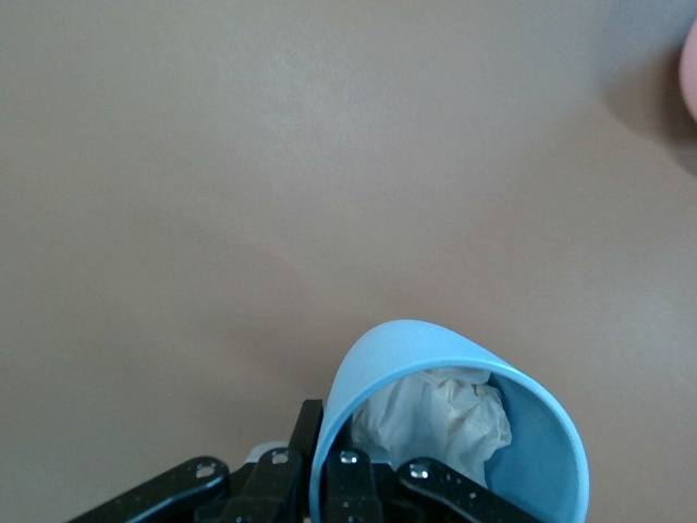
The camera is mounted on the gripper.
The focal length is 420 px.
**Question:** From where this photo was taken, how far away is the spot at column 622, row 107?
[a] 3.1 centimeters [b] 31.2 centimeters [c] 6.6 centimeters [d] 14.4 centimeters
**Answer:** b

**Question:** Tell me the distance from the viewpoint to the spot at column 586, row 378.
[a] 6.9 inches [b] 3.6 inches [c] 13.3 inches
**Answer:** c

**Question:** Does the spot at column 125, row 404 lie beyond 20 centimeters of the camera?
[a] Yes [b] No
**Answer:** a

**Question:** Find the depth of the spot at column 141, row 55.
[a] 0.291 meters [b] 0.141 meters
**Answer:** a

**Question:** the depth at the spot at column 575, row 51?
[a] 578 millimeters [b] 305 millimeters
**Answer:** b

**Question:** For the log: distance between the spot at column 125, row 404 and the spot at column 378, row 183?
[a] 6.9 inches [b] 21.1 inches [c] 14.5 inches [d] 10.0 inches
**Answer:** d

